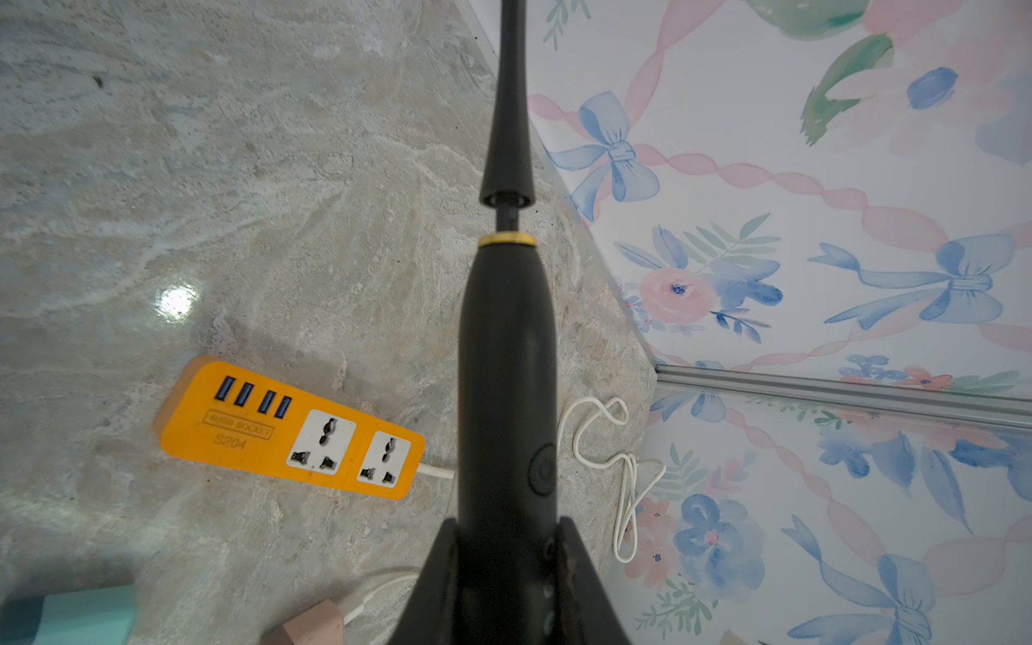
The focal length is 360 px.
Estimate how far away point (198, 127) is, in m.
0.207
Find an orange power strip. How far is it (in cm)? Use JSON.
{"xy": [234, 420], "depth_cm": 20.0}
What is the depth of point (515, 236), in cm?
8.2
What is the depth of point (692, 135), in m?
0.393
